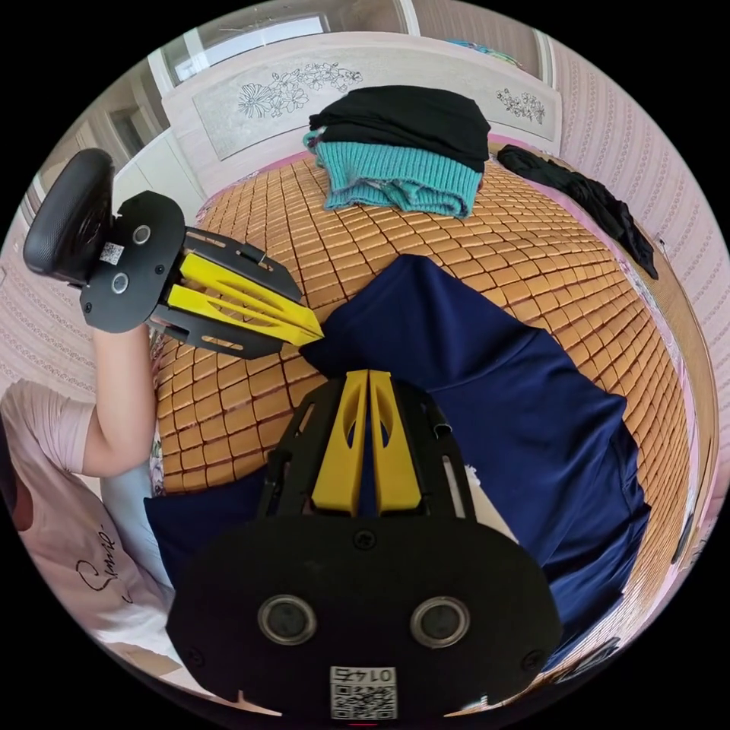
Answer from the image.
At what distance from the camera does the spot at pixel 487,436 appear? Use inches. About 6.0 in
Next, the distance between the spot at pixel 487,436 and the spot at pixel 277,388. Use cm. About 19.3 cm
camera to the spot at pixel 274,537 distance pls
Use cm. About 4.3 cm
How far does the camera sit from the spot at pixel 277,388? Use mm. About 196 mm
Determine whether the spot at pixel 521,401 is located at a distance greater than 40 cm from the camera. No
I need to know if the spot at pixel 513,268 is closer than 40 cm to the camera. Yes
